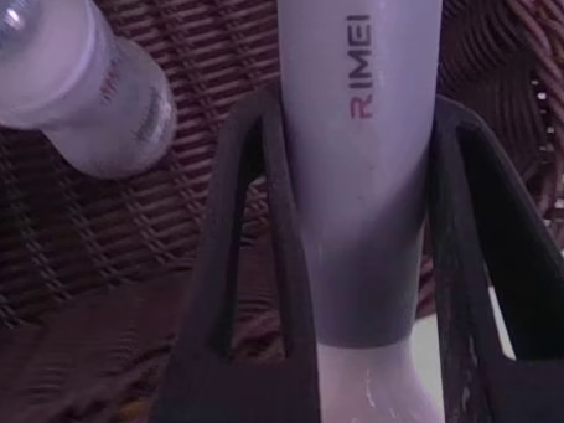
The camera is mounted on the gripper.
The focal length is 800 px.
A straight line from the white capped bottle at (0,27) to the surface at (332,0) would be 3.0 in long.
The camera's distance to the white capped bottle at (0,27) comes out to 6.5 in.
Measured from the camera, the surface at (37,42) sits behind the surface at (379,82) by 1.7 in.
The distance from the surface at (379,82) to the surface at (143,411) is 5.1 in.
From the viewpoint of this photo, the surface at (377,339) is 6.3 in away.
From the surface at (377,339) to the surface at (66,354) it is 5.9 in.
